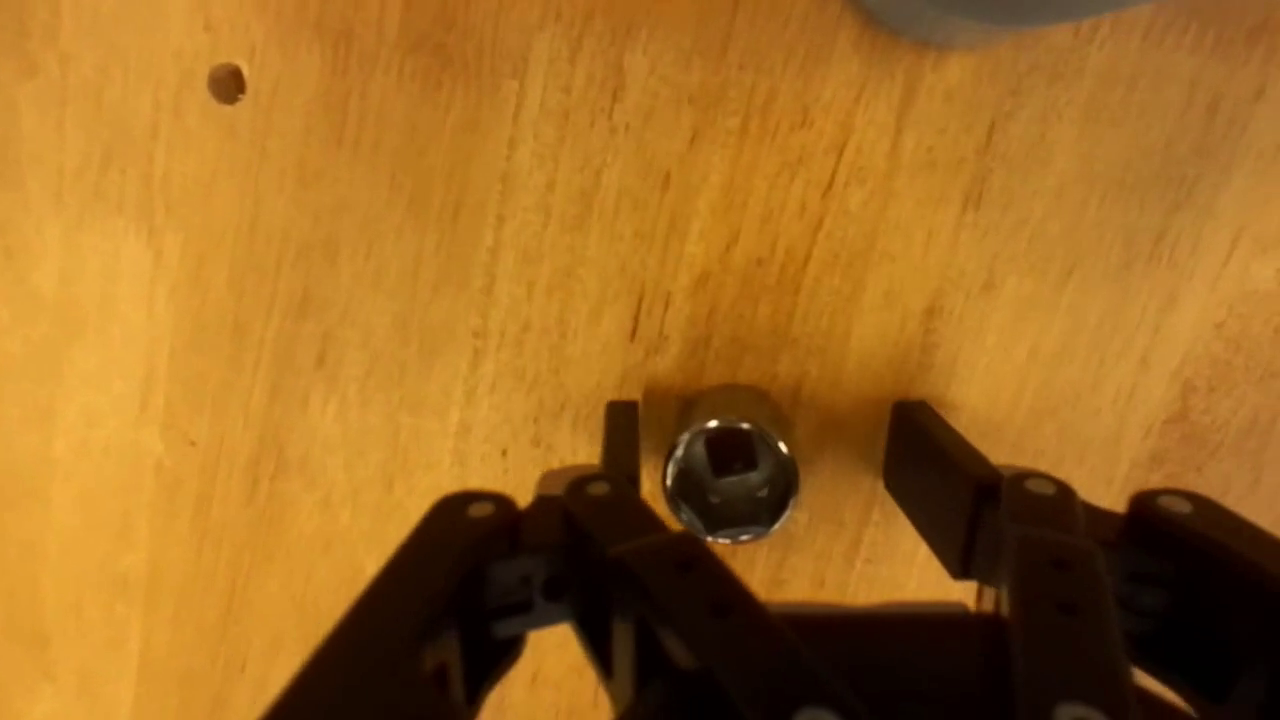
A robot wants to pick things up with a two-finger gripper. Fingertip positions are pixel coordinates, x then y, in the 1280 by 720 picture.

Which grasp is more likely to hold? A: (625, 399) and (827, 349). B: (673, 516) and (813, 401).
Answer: B

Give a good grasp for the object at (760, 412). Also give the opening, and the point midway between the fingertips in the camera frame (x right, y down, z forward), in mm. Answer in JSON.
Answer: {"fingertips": [[621, 443], [843, 463]], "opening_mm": 52, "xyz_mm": [21, 21, 174]}

